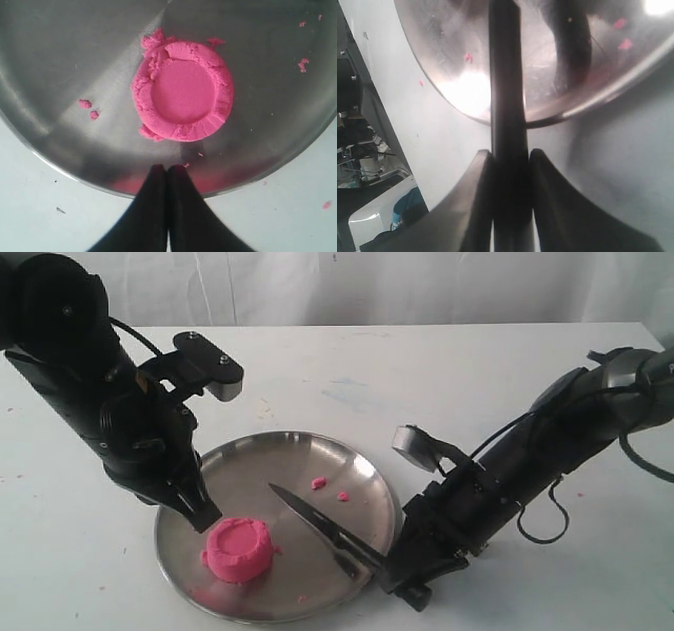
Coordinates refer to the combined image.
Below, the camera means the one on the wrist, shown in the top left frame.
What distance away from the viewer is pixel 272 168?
8.40 inches

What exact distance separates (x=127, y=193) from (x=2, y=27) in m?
0.140

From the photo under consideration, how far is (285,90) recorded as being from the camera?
215mm

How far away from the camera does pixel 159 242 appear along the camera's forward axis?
0.239 feet

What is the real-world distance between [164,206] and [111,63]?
0.144 meters

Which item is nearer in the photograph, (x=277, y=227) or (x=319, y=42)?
(x=319, y=42)

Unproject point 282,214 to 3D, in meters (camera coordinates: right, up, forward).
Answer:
(0.080, -0.062, 0.231)

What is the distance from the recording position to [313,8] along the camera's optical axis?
20.7 centimetres

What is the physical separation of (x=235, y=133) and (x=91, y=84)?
0.342 feet

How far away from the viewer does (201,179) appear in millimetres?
223

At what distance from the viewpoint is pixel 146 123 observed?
19.3 cm

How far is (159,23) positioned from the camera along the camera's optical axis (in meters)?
0.208

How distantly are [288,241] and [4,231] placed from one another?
20.6 centimetres

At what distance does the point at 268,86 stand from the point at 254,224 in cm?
9.8

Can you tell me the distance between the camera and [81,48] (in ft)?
0.694

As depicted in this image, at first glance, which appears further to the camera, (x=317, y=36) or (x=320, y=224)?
(x=320, y=224)

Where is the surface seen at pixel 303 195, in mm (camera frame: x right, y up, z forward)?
(94, -49, 229)

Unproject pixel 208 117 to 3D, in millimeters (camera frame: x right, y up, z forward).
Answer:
(24, 5, 193)

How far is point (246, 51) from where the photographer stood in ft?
0.692

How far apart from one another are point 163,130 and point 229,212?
8.3 centimetres
